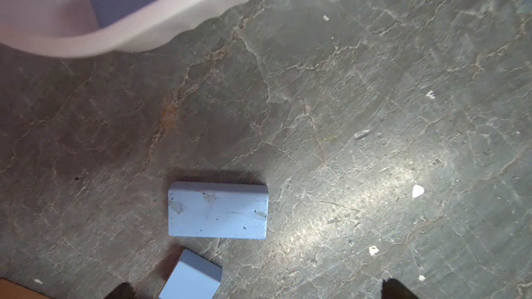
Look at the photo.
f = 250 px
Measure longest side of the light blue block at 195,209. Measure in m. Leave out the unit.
0.059
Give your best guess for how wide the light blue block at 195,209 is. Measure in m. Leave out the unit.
0.031
